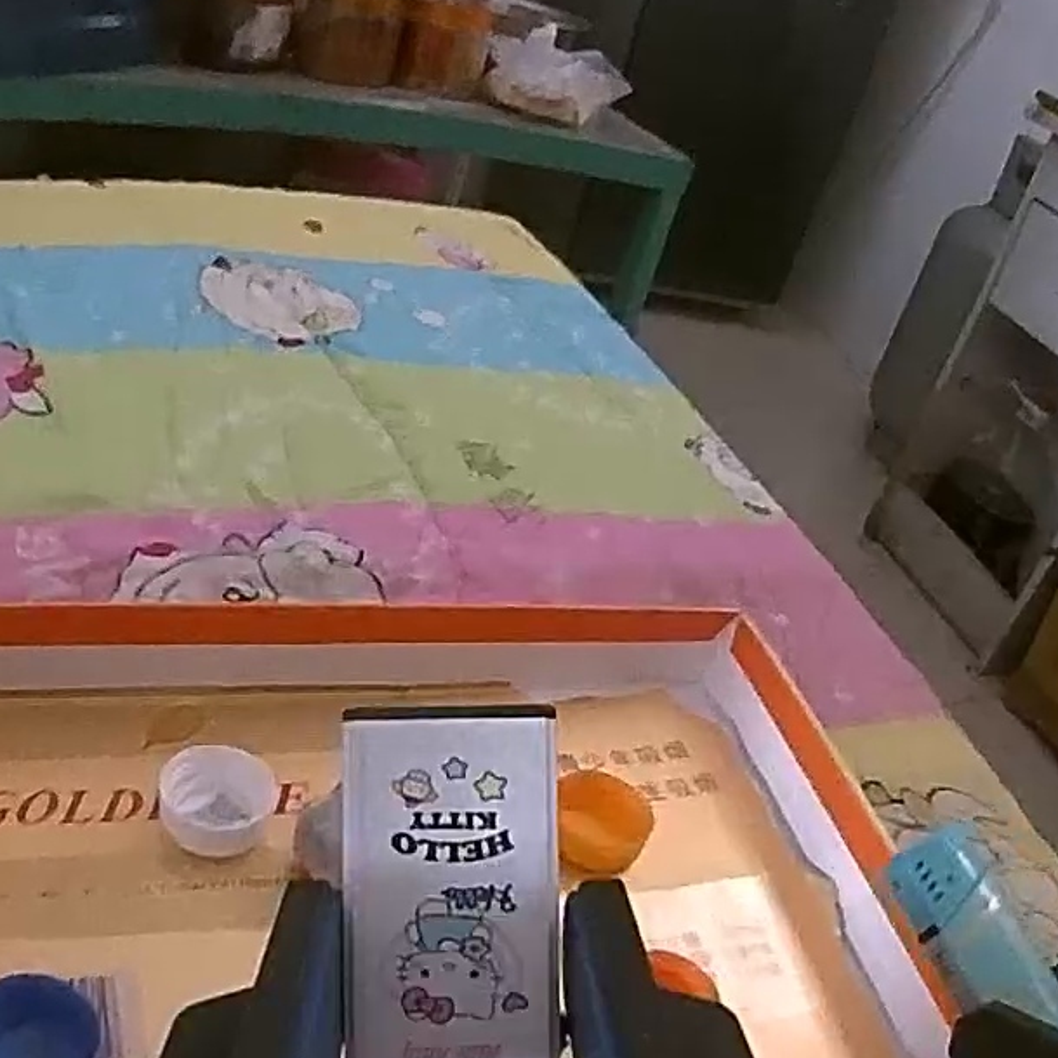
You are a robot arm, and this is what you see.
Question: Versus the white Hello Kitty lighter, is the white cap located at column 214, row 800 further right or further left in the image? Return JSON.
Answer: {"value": "left"}

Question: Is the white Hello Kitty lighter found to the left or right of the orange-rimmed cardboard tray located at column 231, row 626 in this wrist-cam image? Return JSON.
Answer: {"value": "right"}

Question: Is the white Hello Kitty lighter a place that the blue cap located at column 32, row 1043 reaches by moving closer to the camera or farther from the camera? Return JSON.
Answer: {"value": "closer"}

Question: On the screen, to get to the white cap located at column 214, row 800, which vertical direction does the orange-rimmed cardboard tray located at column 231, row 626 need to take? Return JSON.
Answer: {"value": "down"}

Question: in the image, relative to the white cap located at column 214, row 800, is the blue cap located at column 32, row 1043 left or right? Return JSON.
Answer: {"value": "left"}

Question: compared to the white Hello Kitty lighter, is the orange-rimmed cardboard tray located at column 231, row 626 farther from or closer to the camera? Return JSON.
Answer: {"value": "farther"}

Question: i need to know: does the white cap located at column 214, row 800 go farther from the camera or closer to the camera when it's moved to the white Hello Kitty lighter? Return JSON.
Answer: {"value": "closer"}

